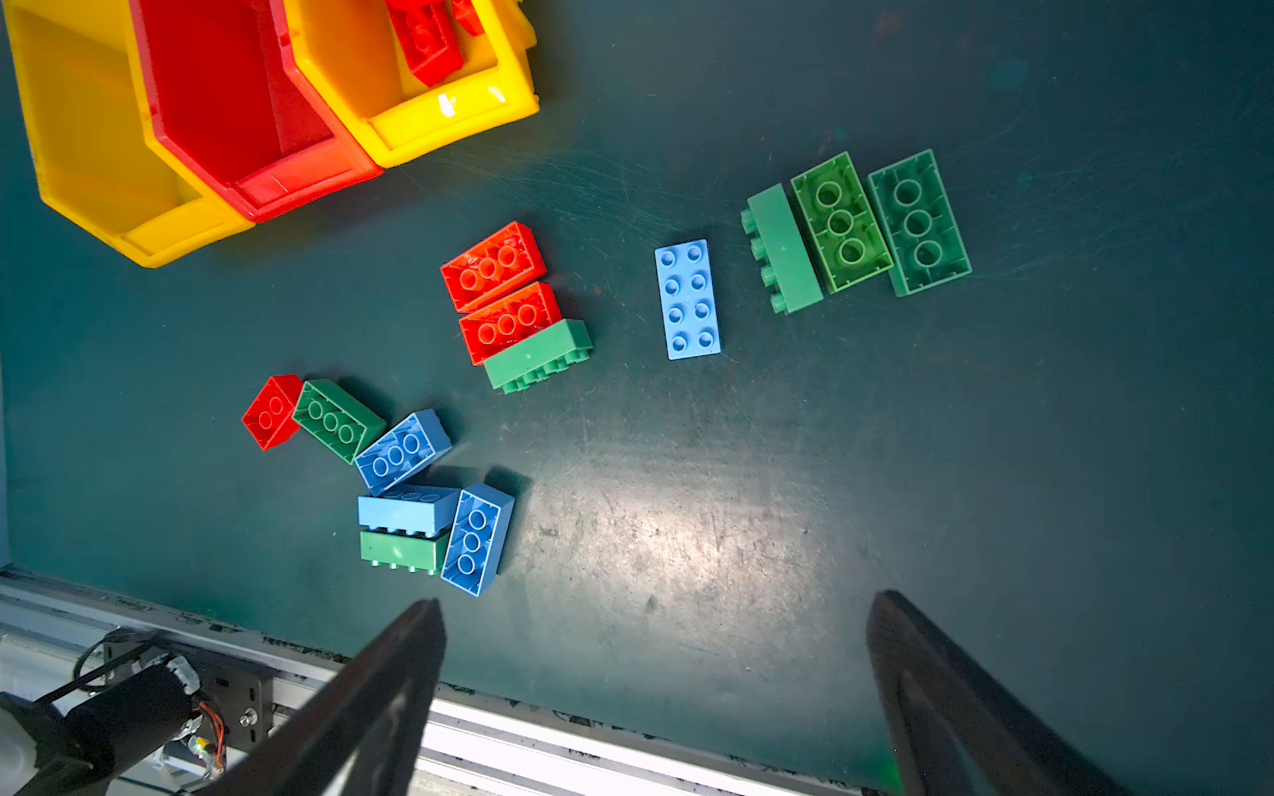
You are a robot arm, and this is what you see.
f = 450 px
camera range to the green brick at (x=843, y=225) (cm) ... 24.4
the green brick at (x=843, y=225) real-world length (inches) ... 2.5
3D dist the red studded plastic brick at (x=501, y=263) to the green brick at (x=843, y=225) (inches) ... 8.1
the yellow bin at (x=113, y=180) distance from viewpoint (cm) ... 34.4
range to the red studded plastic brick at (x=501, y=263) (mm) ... 294
